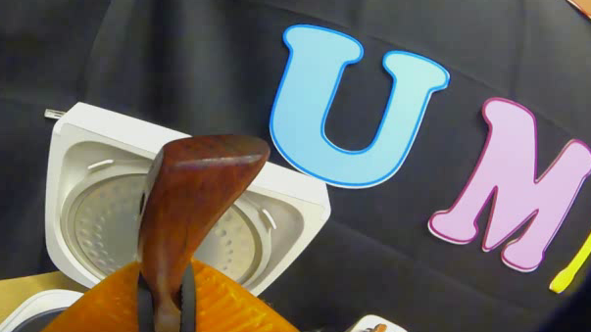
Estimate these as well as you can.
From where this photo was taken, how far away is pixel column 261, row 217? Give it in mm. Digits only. 257
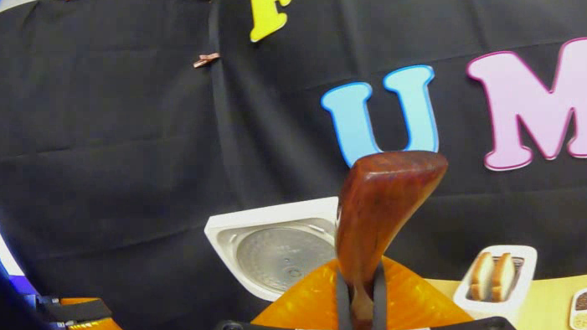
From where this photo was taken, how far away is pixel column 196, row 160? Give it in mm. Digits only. 1076
